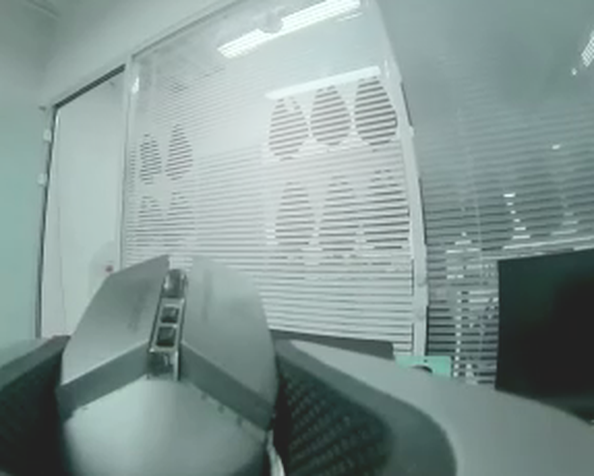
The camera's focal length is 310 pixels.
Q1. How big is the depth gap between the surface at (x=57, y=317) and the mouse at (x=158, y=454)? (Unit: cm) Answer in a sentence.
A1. The surface at (x=57, y=317) is 151.0 centimeters farther back.

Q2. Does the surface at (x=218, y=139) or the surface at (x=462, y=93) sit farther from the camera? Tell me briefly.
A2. The surface at (x=218, y=139).

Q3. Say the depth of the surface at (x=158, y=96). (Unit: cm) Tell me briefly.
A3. Looks like 133.1 centimeters.

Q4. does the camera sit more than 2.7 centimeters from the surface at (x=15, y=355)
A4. Yep

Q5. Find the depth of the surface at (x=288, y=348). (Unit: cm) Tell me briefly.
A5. Depth: 9.3 centimeters.

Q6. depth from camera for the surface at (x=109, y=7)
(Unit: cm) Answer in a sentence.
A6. It's about 145.0 centimeters away.

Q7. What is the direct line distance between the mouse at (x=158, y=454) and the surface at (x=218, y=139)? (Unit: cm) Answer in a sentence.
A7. That's roughly 127.7 centimeters.

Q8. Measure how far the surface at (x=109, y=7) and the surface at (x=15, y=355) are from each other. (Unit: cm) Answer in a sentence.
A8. I get 236.3 centimeters.

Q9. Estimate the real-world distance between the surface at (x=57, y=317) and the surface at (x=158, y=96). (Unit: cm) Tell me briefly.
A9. Looks like 151.8 centimeters.

